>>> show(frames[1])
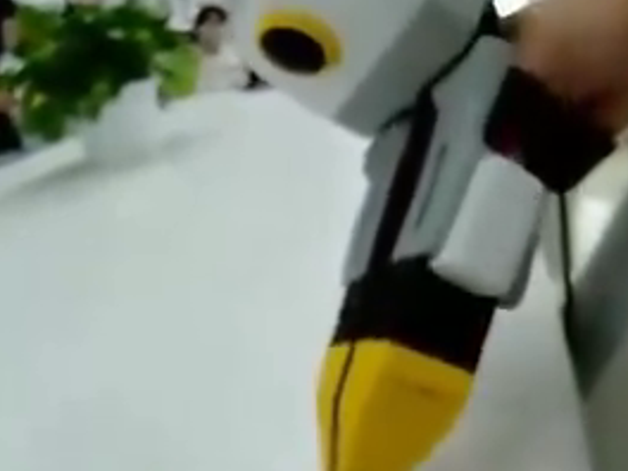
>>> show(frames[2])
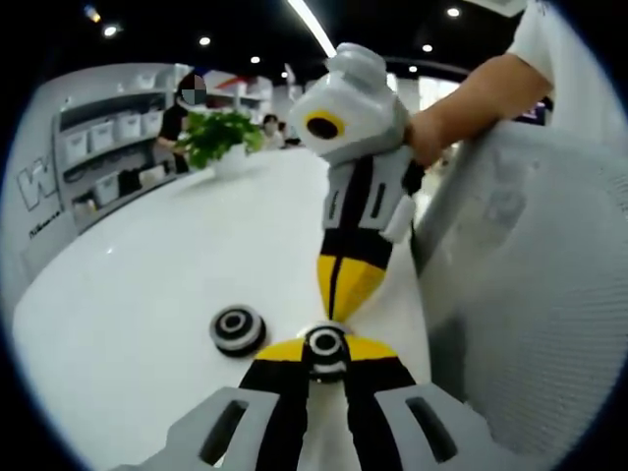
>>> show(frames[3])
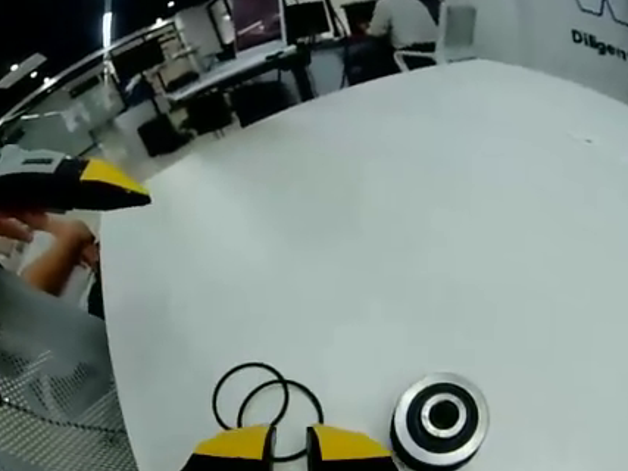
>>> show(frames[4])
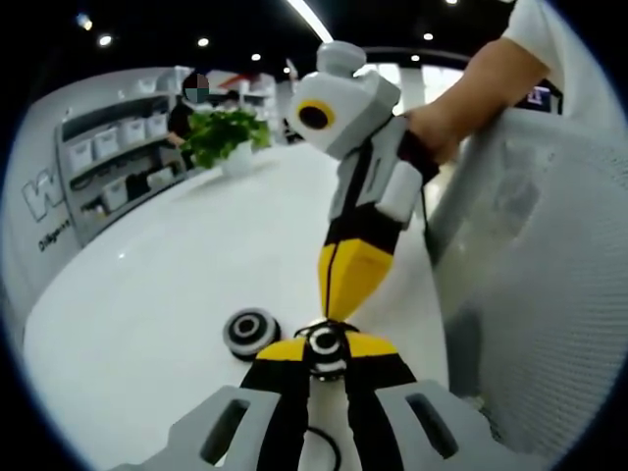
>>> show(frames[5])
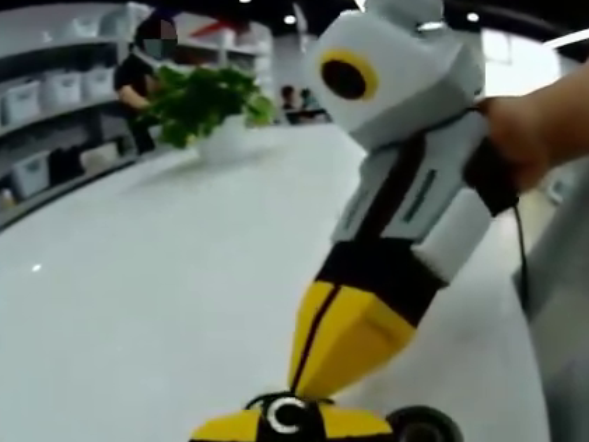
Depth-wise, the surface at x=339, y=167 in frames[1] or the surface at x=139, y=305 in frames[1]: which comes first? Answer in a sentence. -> Depth-wise, of the surface at x=339, y=167 in frames[1] and the surface at x=139, y=305 in frames[1], the nearer is the surface at x=139, y=305 in frames[1].
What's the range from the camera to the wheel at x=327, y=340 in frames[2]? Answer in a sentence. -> Relative to the camera, the wheel at x=327, y=340 in frames[2] sits at a depth of 123mm.
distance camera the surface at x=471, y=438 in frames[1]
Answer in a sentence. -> The surface at x=471, y=438 in frames[1] lies at roughly 173mm from the camera.
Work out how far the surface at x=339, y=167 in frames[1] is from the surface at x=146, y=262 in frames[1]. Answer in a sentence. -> Between the surface at x=339, y=167 in frames[1] and the surface at x=146, y=262 in frames[1], the distance is 270mm.
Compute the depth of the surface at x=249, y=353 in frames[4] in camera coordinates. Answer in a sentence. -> Relative to the camera, the surface at x=249, y=353 in frames[4] sits at a depth of 120mm.
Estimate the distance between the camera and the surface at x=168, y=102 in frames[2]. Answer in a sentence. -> The camera sees the surface at x=168, y=102 in frames[2] at a depth of 1549mm.
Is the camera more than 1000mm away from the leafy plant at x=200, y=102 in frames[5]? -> Nope.
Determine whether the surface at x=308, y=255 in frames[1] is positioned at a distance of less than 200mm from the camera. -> Nope.
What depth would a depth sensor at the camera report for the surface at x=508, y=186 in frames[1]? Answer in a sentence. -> The surface at x=508, y=186 in frames[1] appears at a camera distance of 113mm.
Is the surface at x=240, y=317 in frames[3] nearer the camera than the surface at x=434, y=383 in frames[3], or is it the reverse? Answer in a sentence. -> In the comparison between the surface at x=240, y=317 in frames[3] and the surface at x=434, y=383 in frames[3], the closer to the camera is the surface at x=434, y=383 in frames[3].
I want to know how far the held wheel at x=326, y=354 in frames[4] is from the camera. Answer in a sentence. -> By my estimate, the held wheel at x=326, y=354 in frames[4] is 112mm from the camera.
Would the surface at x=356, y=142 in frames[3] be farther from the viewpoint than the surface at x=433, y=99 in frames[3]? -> Nope.
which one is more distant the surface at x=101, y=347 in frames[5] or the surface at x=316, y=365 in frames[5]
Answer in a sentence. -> For the surface at x=101, y=347 in frames[5] versus the surface at x=316, y=365 in frames[5], the deeper object is the surface at x=101, y=347 in frames[5].
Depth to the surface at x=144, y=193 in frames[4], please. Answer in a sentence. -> The distance between the camera and the surface at x=144, y=193 in frames[4] comes out to 1554mm.
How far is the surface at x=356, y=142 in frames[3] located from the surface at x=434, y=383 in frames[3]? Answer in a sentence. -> The distance of the surface at x=356, y=142 in frames[3] from the surface at x=434, y=383 in frames[3] is about 315mm.
